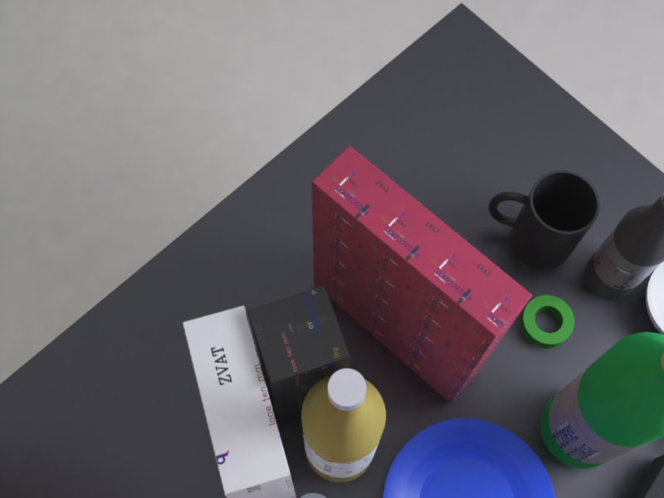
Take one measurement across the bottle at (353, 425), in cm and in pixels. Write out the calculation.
Physical size ≈ 7.3 cm
Edge pixels: (302, 425), (384, 425)
Size in pixels = 384 - 302 = 82 px
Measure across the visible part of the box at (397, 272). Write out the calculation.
Physical size ≈ 21.0 cm
Edge pixels: (312, 202), (492, 350)
Size in pixels = sqrt((492 - 312)^2 + (350 - 202)^2) = 233 px
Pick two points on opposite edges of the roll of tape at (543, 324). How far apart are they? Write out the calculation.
Physical size ≈ 6.1 cm
Edge pixels: (528, 340), (565, 303)
Size in pixels = sqrt((565 - 528)^2 + (340 - 303)^2) = 52 px
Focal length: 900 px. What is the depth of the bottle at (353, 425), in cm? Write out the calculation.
Depth = focal length * physical size / size in pixels = 900 * 7.3 / 82 = 80.1 cm
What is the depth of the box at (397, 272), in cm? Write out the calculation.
Depth = focal length * physical size / size in pixels = 900 * 21.0 / 233 = 81.1 cm
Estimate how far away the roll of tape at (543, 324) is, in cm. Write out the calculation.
Depth = focal length * physical size / size in pixels = 900 * 6.1 / 52 = 105.6 cm
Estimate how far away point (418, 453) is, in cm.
96.5
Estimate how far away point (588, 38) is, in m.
2.152
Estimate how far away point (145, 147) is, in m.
2.034
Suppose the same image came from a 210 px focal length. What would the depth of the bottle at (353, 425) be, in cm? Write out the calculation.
Depth = focal length * physical size / size in pixels = 210 * 7.3 / 82 = 18.7 cm
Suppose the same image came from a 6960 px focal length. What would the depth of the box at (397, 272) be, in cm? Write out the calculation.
Depth = focal length * physical size / size in pixels = 6960 * 21.0 / 233 = 627.3 cm
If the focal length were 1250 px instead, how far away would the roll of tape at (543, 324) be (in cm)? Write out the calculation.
Depth = focal length * physical size / size in pixels = 1250 * 6.1 / 52 = 146.6 cm
